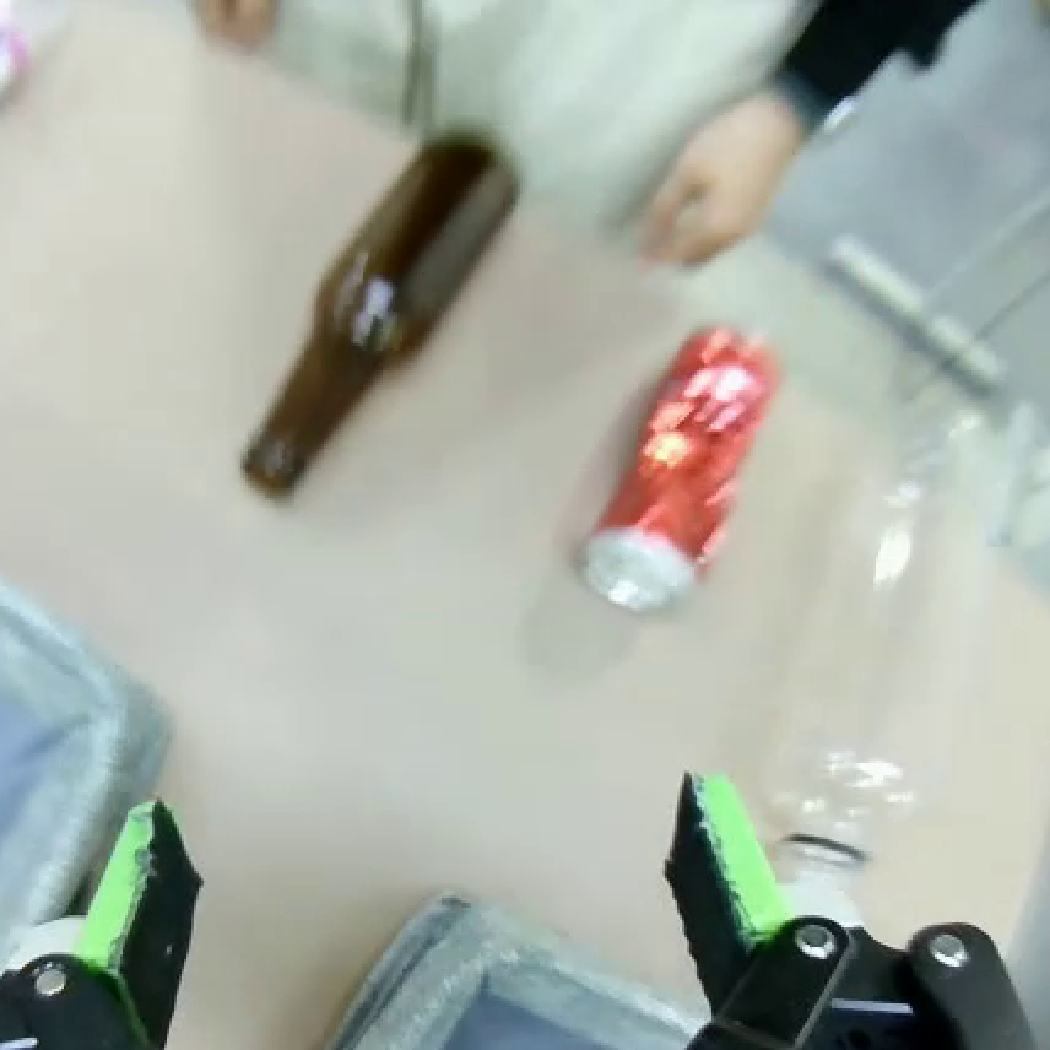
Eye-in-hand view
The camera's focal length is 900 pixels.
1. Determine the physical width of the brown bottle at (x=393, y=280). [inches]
I'd say 2.0 in.
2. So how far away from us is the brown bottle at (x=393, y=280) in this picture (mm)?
Its depth is about 360 mm.
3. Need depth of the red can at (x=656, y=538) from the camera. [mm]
The depth is 359 mm.
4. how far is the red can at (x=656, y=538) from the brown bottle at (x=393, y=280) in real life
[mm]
Somewhere around 153 mm.
